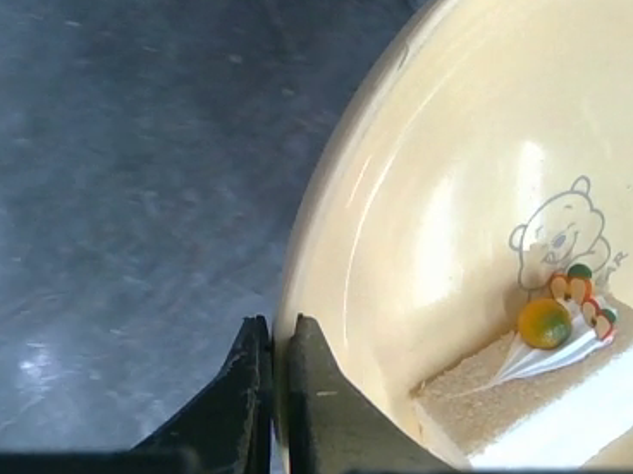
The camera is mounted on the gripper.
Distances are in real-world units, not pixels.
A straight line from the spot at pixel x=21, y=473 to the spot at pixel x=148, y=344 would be 10.3 inches long.
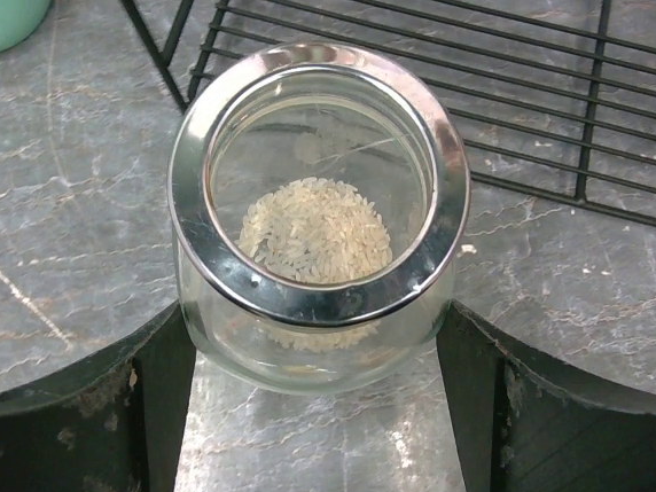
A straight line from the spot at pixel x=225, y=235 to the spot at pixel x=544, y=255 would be 7.8 inches long.
